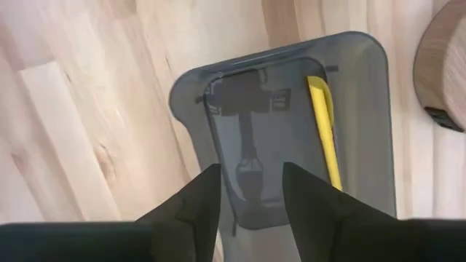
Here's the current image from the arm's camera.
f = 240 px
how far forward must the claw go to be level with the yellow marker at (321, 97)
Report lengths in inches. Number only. 4.6
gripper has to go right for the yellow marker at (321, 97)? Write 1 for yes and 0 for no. 1
